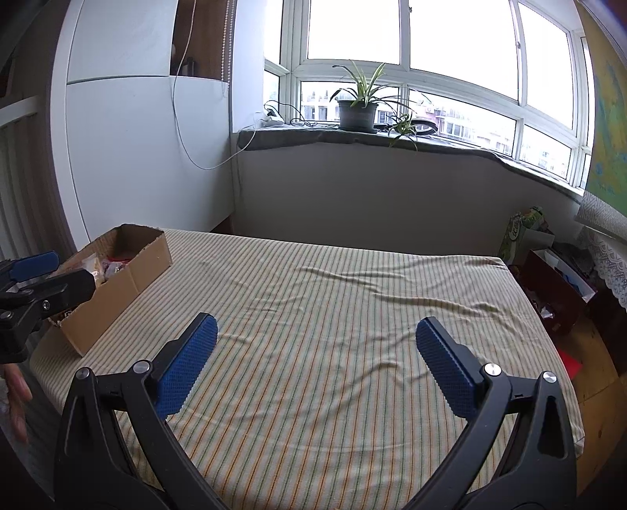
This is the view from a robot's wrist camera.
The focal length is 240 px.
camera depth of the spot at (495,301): 0.30 m.
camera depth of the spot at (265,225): 0.93 m.
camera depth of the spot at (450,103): 1.17 m.
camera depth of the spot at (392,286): 0.35 m.
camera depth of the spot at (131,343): 0.23 m.
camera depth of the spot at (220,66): 0.63 m.
